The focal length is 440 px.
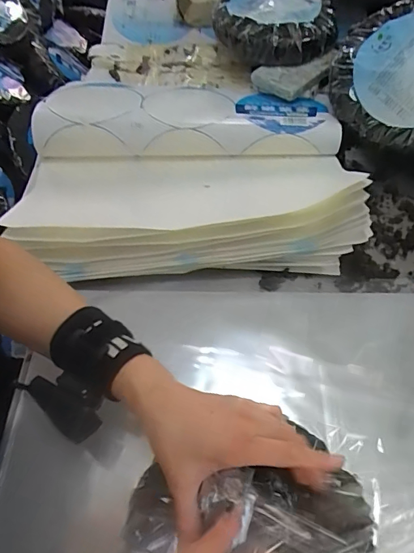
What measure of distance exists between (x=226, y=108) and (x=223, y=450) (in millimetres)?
491

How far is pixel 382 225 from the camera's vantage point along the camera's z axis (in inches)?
22.92

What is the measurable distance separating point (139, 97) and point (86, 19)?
685mm

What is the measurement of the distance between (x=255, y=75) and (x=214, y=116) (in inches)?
4.41

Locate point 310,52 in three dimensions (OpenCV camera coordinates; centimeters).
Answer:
(15.9, -34.1, 67.9)

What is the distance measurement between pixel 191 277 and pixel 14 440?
0.262 metres

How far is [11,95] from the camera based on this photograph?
86.2cm

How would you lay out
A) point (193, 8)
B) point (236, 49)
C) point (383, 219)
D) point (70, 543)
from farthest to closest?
point (193, 8)
point (236, 49)
point (383, 219)
point (70, 543)

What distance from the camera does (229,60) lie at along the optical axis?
744 mm

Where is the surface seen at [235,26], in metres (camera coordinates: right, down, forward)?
(0.043, -0.371, 0.670)

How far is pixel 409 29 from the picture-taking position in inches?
23.02

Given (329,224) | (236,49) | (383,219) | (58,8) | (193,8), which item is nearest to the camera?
(329,224)

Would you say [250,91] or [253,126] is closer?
[253,126]

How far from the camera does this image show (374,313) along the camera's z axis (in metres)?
0.490

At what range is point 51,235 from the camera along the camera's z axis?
19.71 inches

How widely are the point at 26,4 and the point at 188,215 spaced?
27.42 inches

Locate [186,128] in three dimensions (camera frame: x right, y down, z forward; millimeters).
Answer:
(-27, -202, 611)

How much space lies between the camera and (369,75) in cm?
59.2

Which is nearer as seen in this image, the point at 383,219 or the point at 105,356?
the point at 105,356

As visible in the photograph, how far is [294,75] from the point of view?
26.48 inches

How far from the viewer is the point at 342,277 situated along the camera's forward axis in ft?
1.760

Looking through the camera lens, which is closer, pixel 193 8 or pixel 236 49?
pixel 236 49

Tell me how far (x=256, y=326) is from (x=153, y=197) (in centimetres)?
24.1
